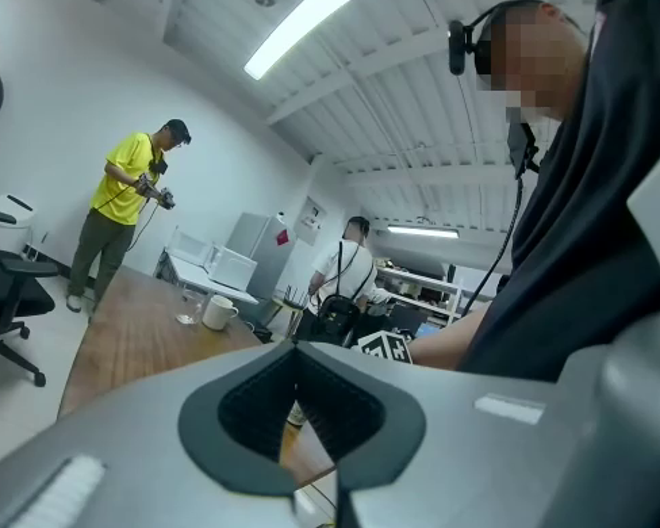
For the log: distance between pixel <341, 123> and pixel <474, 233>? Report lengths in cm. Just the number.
273.9
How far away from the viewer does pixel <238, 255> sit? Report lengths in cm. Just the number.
135.0
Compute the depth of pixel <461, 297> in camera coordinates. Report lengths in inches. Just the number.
123.3
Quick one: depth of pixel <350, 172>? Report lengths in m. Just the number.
3.011
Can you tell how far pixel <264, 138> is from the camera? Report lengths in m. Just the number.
2.162
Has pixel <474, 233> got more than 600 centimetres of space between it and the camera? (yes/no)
no
